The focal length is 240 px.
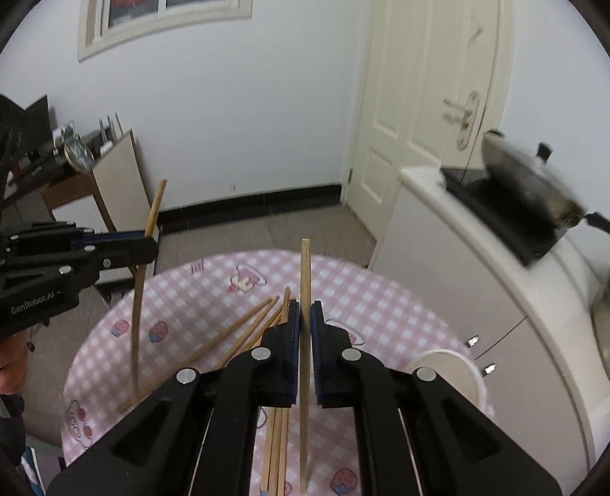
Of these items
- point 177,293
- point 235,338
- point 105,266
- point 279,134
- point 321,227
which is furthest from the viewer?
point 321,227

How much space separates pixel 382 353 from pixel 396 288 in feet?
0.349

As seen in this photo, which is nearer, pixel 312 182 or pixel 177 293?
pixel 177 293

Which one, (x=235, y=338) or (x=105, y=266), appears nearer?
(x=105, y=266)

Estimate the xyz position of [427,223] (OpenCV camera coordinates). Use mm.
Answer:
(244, -48, 437)

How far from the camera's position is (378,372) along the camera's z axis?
7.0 cm

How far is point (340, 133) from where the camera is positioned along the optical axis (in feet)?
4.836

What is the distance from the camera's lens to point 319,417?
200 millimetres

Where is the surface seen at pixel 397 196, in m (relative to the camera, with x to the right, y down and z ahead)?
(0.210, -0.116, 0.511)

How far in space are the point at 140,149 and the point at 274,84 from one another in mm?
882

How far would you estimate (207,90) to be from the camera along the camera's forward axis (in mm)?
1044

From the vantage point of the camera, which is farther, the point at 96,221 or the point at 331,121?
the point at 331,121

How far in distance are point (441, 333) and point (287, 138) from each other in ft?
4.634

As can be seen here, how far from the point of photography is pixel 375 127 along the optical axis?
4.043 ft

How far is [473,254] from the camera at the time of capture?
33.8 cm

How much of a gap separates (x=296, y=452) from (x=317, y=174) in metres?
1.652

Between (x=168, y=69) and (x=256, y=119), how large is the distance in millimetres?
627

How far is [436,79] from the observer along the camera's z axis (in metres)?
0.718

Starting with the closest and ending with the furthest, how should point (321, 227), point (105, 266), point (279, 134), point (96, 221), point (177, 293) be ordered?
point (105, 266)
point (177, 293)
point (96, 221)
point (279, 134)
point (321, 227)

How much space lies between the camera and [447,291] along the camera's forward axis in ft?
1.327

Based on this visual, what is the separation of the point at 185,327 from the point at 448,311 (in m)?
0.456

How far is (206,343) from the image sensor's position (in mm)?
250

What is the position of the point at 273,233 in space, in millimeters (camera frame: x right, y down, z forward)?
(-196, -91, 1489)
